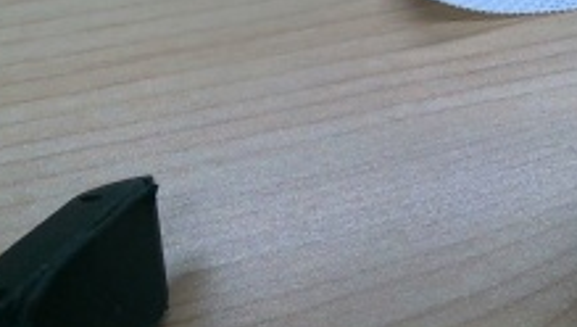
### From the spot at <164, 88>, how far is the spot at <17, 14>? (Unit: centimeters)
~4.2 centimeters

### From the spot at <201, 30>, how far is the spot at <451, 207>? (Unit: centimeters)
~6.8 centimeters

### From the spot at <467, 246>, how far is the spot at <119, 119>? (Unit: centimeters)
~7.4 centimeters

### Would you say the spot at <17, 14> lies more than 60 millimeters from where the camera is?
yes

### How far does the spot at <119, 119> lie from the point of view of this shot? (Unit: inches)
~4.8 inches

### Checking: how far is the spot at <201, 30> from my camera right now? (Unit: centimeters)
~13.1 centimeters

